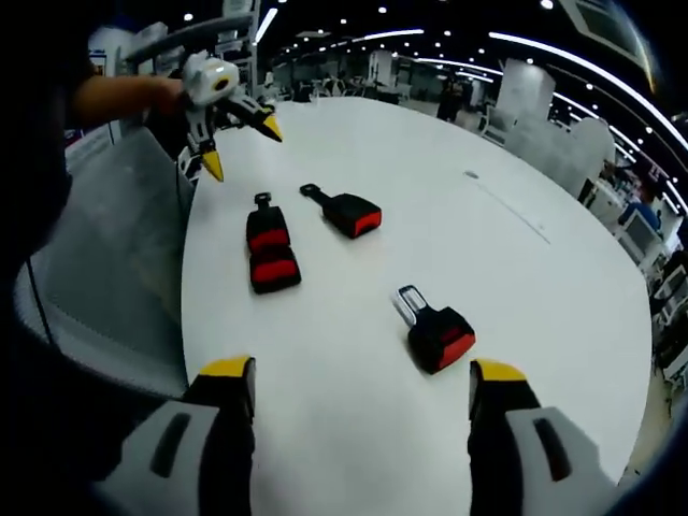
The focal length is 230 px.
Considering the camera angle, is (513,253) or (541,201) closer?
(513,253)

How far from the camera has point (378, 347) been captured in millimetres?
188

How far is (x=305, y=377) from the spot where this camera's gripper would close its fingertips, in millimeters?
66

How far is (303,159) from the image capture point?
1.498ft

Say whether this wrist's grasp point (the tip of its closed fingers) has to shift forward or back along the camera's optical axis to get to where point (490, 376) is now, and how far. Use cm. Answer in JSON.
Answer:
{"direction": "back", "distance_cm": 5.3}

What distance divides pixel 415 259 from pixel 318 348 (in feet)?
0.499

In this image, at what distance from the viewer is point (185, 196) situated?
1.139 feet

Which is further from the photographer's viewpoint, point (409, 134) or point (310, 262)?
point (409, 134)

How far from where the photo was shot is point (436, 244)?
0.285 meters

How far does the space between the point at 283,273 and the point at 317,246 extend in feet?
0.232

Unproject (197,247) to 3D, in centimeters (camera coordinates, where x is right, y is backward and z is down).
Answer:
(-20.9, -25.7, -2.0)

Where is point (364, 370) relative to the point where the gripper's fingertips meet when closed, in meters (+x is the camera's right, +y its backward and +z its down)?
(0.007, -0.048, 0.028)

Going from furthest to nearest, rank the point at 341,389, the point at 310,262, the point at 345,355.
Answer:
the point at 310,262 → the point at 345,355 → the point at 341,389

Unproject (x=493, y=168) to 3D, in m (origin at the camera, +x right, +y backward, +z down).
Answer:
(0.435, -0.553, -0.288)

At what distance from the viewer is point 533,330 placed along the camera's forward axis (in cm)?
19.7

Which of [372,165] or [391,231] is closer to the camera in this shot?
[391,231]

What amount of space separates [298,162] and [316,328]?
1.229 feet

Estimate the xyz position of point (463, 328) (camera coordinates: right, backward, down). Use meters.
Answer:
(0.097, -0.173, 0.057)

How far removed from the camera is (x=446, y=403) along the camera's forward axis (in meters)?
0.152

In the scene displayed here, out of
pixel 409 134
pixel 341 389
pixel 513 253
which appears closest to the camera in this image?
pixel 341 389

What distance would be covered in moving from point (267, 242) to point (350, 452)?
21.8 centimetres

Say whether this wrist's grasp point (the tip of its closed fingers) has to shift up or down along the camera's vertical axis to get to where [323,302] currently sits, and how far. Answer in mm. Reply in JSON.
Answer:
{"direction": "up", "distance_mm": 23}

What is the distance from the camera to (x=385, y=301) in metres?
0.221

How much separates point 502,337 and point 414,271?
127 mm

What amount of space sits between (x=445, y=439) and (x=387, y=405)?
0.060 meters

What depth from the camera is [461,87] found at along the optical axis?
325.8 centimetres

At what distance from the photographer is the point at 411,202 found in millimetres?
351
